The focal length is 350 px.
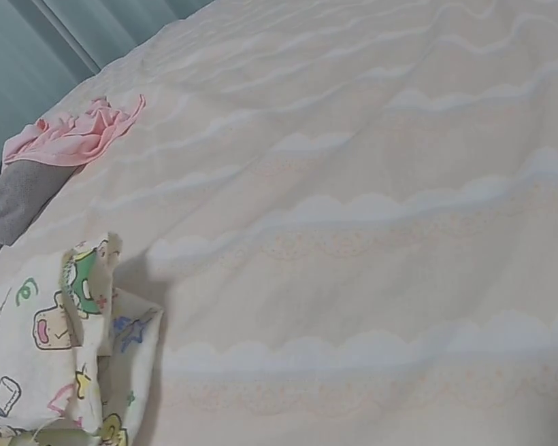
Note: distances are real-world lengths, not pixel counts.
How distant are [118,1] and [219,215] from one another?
139.9 cm

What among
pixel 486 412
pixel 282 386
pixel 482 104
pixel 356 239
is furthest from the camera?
pixel 482 104

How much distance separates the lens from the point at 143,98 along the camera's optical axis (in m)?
0.522

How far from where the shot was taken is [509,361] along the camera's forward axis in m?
0.113

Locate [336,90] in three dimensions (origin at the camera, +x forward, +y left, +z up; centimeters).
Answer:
(28.8, -4.8, 10.6)

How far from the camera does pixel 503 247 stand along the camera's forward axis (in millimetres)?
143

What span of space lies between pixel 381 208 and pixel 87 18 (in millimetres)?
1537

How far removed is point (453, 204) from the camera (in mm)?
168

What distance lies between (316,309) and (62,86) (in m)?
1.709

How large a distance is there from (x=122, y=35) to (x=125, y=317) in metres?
1.472

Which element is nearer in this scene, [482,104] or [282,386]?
[282,386]

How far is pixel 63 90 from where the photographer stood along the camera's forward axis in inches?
55.30

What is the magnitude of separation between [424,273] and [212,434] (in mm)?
114

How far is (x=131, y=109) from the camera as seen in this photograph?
20.42 inches

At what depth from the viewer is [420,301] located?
14.2cm

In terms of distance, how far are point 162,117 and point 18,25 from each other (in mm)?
1392

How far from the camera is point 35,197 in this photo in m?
0.425

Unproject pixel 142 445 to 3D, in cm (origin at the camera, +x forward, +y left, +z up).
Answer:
(13.5, 6.1, -10.4)

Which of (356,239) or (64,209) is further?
(64,209)

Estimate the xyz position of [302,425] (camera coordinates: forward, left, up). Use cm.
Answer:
(12.4, -1.2, -7.7)

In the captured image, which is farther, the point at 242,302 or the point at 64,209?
the point at 64,209

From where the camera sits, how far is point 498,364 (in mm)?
113

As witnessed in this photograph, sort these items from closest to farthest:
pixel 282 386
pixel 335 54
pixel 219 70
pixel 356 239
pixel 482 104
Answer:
1. pixel 282 386
2. pixel 356 239
3. pixel 482 104
4. pixel 335 54
5. pixel 219 70
